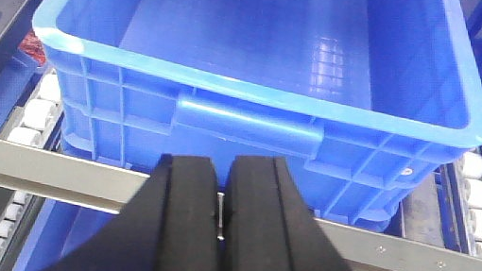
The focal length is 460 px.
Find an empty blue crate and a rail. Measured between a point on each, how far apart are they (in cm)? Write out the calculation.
Empty blue crate: pixel (265, 11), depth ≈ 59.4 cm
Rail: pixel (0, 159), depth ≈ 42.4 cm
Gap across the image ≈ 30.7 cm
Depth gap = 59.4 − 42.4 = 17.0 cm
Distance = √(gap across the image² + depth gap²) = √(30.7² + 17.0²) = 35.1 cm
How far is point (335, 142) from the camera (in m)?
0.328
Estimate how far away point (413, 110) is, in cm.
40.2
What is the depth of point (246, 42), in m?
0.550
